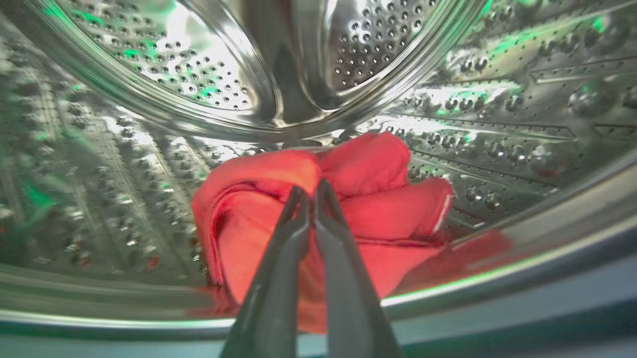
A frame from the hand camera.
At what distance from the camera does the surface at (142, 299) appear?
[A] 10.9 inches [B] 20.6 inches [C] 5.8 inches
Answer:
C
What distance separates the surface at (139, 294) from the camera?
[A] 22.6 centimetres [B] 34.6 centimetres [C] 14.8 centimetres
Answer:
C
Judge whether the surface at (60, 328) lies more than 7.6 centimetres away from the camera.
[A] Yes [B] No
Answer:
A
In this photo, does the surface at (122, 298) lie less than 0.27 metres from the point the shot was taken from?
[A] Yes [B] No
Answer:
A
